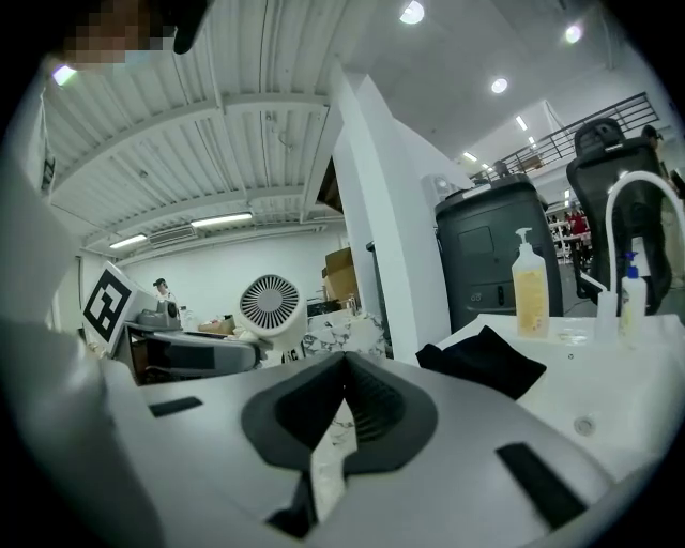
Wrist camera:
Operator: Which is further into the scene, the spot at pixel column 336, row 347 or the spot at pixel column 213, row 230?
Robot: spot at pixel column 213, row 230
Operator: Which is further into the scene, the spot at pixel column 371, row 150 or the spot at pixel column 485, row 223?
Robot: spot at pixel column 371, row 150
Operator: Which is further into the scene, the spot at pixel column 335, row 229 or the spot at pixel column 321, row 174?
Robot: spot at pixel column 335, row 229
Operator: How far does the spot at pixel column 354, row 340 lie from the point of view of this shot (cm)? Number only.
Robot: 87.1
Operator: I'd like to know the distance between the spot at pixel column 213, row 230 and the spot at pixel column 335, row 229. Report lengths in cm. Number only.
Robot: 329.0
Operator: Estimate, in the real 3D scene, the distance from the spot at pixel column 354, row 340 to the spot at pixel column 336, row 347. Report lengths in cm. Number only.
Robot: 10.9
